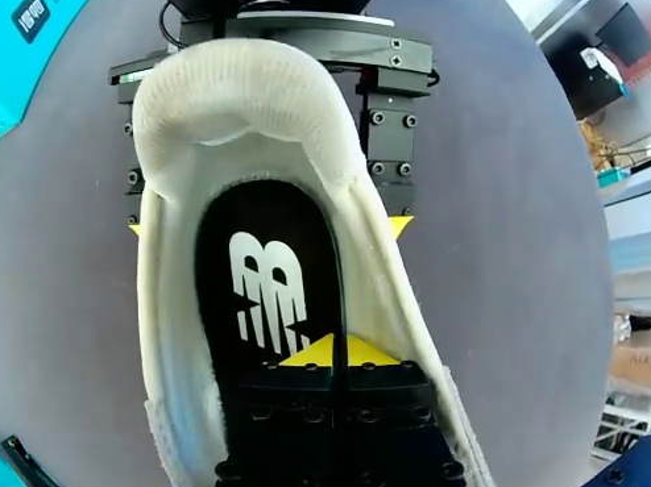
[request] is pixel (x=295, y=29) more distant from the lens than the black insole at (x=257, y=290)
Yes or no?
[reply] no
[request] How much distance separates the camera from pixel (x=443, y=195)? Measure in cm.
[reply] It's 17.3 centimeters away.
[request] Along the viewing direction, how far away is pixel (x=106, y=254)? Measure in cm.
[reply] Close to 13.6 centimeters.
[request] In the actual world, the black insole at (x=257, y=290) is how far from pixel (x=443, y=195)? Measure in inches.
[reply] Straight line: 5.3 inches.
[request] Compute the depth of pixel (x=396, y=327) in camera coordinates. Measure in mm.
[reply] Its depth is about 87 millimeters.
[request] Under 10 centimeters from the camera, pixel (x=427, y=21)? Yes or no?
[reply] no
